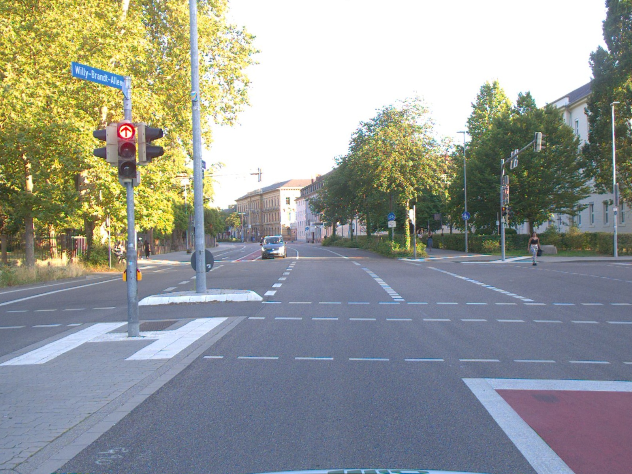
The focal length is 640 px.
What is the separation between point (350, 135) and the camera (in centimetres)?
5229

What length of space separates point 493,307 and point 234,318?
19.0 feet

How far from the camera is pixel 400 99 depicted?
43504 millimetres

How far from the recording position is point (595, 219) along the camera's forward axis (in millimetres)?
58479

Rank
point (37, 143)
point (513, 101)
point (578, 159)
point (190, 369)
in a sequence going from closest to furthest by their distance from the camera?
1. point (190, 369)
2. point (37, 143)
3. point (578, 159)
4. point (513, 101)

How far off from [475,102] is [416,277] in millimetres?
36315

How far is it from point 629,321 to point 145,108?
30.6 m

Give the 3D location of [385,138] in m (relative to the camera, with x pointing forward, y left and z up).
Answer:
(41.90, -4.60, 6.21)

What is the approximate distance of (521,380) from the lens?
22.2 feet

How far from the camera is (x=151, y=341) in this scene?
9.45m

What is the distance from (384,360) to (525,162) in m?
39.1

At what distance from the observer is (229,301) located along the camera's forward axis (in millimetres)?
15392

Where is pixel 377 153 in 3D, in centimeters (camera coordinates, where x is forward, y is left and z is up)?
(4209, -405, 530)

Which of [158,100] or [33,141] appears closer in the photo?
[33,141]

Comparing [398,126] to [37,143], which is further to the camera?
[398,126]

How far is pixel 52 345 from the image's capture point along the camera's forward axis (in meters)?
9.82

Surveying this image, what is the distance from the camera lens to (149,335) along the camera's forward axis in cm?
1021

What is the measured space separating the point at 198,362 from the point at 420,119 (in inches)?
1484

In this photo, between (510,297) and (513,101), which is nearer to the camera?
(510,297)

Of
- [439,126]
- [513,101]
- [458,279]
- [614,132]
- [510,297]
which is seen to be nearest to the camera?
[510,297]

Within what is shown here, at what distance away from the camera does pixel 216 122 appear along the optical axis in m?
40.6

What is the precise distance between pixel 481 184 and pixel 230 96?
1854 cm

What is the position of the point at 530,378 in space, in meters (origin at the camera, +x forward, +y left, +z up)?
(6.80, -2.32, -1.46)
